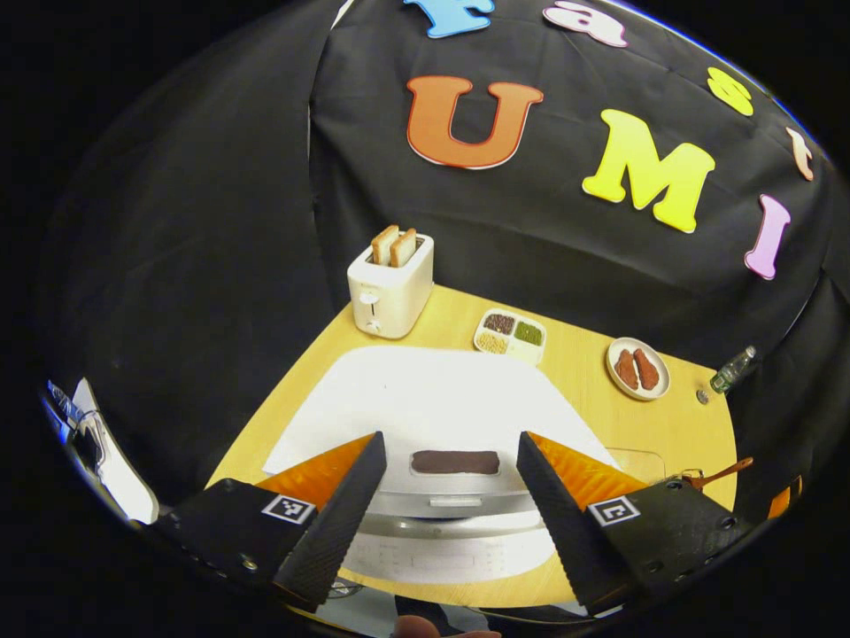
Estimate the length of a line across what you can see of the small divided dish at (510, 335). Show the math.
Real span ≈ 14.5 cm
Opposite edges: (477, 326), (544, 344)
Span in pixels = √((544 - 477)² + (344 - 326)²) = 69 px
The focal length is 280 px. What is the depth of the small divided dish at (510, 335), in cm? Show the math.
Depth = focal length × real span / span in pixels = 280 × 14.5 / 69 = 58.8 cm
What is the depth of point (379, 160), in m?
0.561
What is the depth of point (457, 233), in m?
0.657
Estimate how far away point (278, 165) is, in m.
0.442
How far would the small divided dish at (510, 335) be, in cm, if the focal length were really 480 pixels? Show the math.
Depth = focal length × real span / span in pixels = 480 × 14.5 / 69 = 100.9 cm
